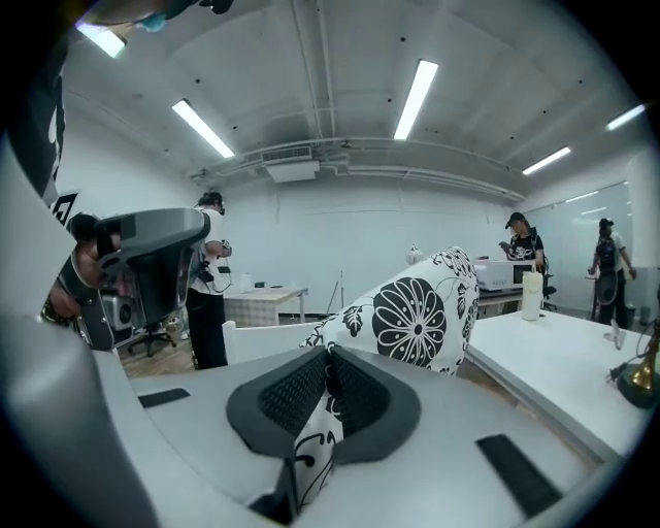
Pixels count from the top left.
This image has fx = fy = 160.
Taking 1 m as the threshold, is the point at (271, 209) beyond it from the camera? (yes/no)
yes

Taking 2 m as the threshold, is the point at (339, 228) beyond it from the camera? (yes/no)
yes

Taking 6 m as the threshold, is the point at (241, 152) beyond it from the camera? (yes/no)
no

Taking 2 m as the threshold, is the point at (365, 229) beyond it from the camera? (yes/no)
yes

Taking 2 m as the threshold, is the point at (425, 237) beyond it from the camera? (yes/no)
yes

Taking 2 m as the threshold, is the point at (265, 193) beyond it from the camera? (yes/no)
yes

